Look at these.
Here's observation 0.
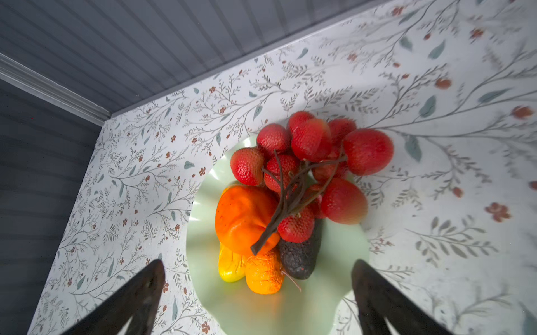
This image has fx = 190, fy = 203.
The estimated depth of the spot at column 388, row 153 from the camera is 15.6 centimeters.
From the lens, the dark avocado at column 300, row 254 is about 20.4 centimeters away.
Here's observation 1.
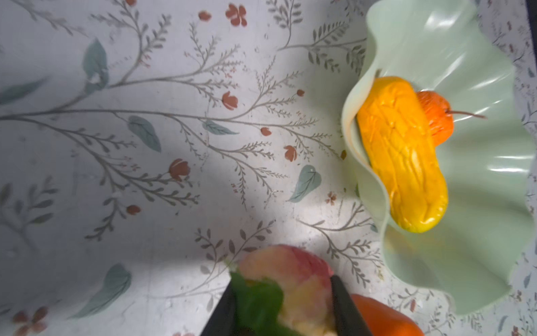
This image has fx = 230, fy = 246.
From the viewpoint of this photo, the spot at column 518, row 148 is 20.3 centimeters away.
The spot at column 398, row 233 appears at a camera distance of 17.1 centimeters.
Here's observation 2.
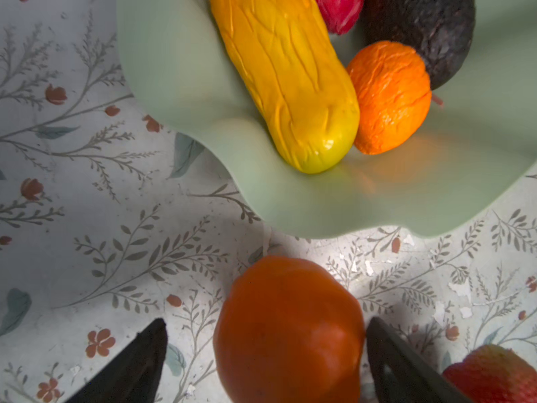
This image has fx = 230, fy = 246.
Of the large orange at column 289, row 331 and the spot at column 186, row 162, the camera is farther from the spot at column 186, row 162.
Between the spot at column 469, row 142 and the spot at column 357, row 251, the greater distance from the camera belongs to the spot at column 357, row 251.
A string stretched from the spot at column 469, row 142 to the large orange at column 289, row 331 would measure 13.4 centimeters.
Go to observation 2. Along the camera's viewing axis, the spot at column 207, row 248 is 14.6 centimeters out.
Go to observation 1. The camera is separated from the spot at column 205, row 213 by 14.5 centimeters.
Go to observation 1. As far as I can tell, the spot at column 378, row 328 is 12.5 centimeters from the camera.
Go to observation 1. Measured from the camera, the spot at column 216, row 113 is 15.2 centimeters away.
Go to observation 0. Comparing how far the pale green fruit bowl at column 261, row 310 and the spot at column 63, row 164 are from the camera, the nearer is the pale green fruit bowl at column 261, row 310.
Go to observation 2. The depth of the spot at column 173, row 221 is 14.2 centimeters.
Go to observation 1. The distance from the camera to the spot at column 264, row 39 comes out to 17.0 centimeters.
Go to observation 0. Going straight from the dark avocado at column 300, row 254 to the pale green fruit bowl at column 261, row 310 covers 7.4 centimeters.
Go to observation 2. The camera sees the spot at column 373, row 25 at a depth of 13.5 centimeters.
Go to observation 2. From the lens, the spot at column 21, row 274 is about 12.9 centimeters away.
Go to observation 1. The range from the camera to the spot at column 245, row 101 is 16.0 centimeters.
